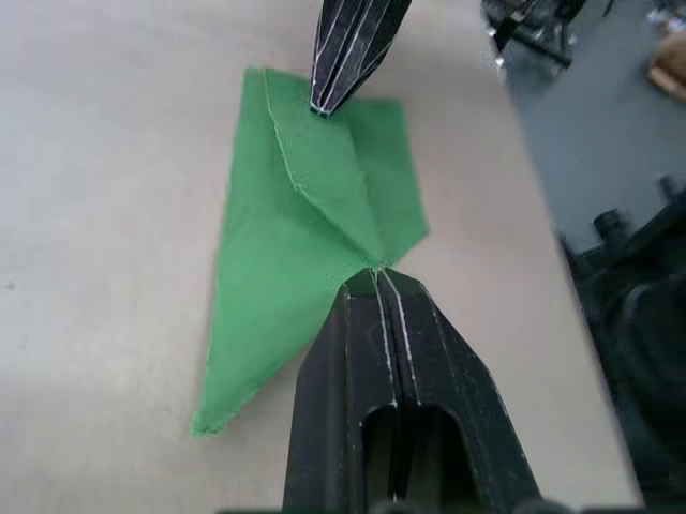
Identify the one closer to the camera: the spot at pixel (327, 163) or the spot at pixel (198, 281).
The spot at pixel (198, 281) is nearer the lens.
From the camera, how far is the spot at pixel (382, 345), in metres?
The spot at pixel (382, 345) sits about 0.066m away.
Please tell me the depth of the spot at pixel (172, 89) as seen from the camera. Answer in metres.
Its depth is about 0.162m.
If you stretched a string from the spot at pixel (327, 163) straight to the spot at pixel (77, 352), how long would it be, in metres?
Best guess: 0.095m.
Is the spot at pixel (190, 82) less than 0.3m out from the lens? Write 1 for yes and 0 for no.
1
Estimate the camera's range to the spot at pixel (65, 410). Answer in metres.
0.095m, roughly.
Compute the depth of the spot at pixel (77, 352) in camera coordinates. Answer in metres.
It's 0.102m away.
